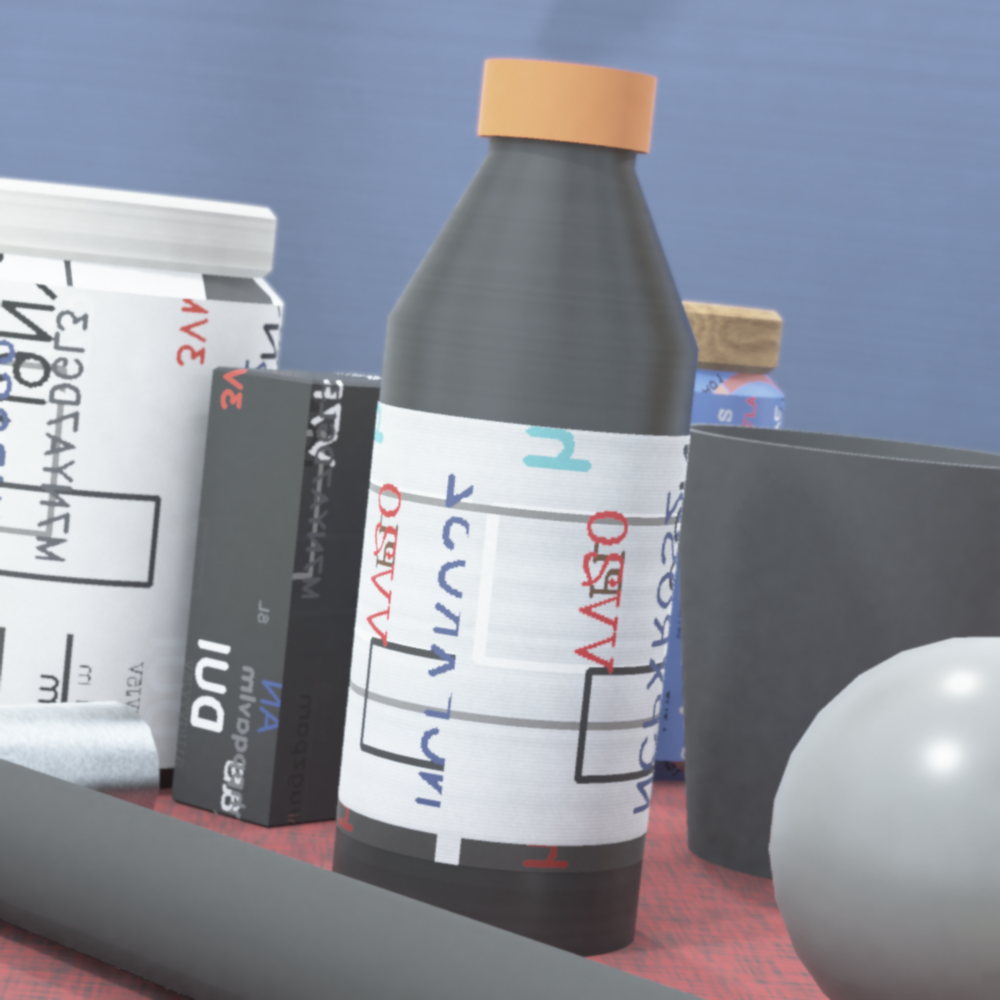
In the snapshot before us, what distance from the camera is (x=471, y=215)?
19.60 inches

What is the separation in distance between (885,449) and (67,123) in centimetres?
66.8

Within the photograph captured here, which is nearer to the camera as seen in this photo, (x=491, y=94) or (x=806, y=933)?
(x=806, y=933)

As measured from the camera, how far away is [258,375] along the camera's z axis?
22.87 inches

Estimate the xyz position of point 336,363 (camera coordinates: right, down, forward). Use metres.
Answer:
(-0.068, -0.057, 1.208)

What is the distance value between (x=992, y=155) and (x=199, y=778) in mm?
636

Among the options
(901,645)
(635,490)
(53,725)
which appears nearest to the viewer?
(635,490)

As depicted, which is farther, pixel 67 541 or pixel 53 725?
pixel 67 541

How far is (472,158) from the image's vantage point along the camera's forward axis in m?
1.190

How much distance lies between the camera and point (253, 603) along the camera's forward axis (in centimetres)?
58.1

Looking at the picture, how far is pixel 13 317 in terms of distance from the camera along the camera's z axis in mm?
584

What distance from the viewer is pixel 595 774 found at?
1.622 ft

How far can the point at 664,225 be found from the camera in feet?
3.848

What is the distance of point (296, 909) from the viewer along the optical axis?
414mm

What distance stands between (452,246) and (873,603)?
12.3 cm

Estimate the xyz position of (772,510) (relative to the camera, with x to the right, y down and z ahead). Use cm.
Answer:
(5.3, 0.2, 56.8)

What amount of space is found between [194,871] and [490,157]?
142 millimetres
